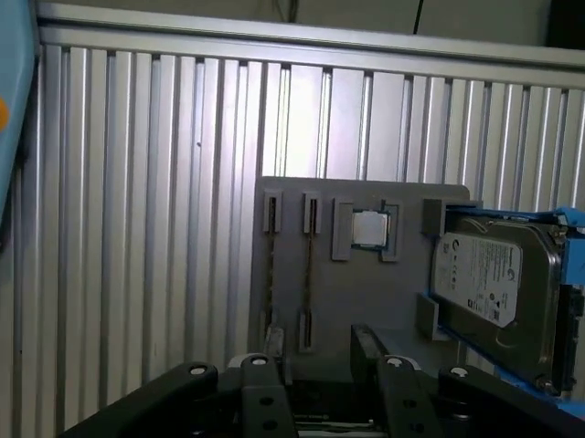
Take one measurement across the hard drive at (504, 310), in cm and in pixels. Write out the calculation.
Actual span ≈ 10.1 cm
Edge pixels: (498, 364), (515, 218)
Apparent span = √((515 − 498)² + (364 − 218)²) = 147 px
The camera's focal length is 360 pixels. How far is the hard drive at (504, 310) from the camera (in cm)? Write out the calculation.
Depth = focal length × actual span ÷ apparent span = 360 × 10.1 ÷ 147 = 24.7 cm
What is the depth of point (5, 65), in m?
0.292
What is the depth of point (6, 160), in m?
0.300
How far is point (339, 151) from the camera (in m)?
0.343
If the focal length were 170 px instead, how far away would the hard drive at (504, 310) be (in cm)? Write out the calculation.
Depth = focal length × actual span ÷ apparent span = 170 × 10.1 ÷ 147 = 11.7 cm
